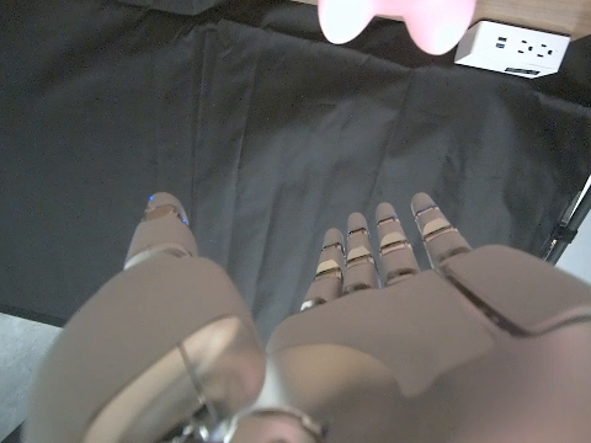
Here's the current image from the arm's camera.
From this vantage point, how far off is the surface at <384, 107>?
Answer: 51.3 centimetres.
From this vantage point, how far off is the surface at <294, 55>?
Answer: 52.8 centimetres.
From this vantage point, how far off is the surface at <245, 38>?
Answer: 53.5 centimetres.
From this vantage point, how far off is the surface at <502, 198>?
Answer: 51.7 centimetres.
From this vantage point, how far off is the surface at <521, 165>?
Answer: 49.9 centimetres.
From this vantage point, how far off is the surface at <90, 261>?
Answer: 74.5 centimetres.
